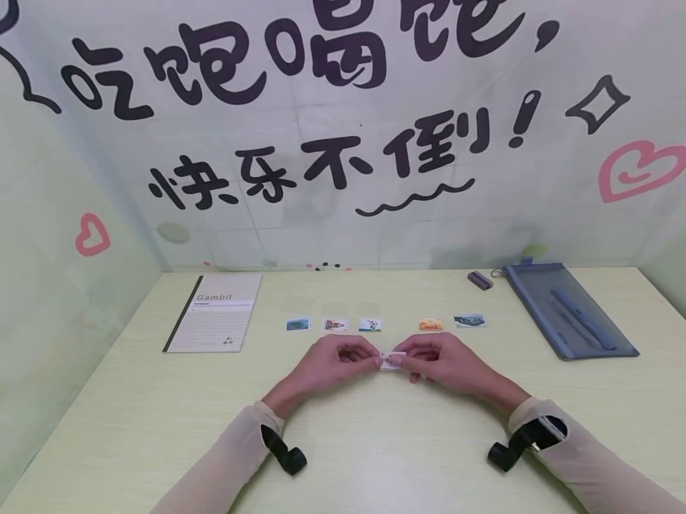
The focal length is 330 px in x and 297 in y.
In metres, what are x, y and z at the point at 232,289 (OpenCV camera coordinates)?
(-0.232, 0.076, 0.686)

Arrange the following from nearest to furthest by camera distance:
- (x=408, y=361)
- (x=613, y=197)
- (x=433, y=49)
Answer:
(x=433, y=49), (x=408, y=361), (x=613, y=197)

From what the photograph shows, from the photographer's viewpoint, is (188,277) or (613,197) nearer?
(613,197)

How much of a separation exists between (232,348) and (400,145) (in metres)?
0.46

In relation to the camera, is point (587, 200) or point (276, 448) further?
point (587, 200)

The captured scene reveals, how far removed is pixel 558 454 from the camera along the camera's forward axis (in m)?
0.38

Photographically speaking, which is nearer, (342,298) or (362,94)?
(362,94)

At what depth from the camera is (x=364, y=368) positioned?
49.5 centimetres

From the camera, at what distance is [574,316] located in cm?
56.4

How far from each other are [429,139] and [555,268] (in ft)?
1.26

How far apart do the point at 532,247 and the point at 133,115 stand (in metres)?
0.71

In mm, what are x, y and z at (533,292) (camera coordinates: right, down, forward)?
(339, 70, 607)

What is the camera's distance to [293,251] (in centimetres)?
68.1

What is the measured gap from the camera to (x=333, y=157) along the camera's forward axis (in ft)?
1.68

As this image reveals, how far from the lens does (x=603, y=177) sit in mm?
522

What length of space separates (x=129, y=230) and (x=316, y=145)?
42.6 centimetres

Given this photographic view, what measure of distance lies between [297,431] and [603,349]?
1.552 feet

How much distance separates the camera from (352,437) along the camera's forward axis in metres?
0.45

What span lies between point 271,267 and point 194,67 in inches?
16.66

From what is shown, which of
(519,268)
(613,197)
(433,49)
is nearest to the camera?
(433,49)

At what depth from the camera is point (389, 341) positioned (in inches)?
22.21

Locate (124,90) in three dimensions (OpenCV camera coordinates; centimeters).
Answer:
(-30.1, -25.5, 44.5)

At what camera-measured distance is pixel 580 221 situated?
22.95 inches
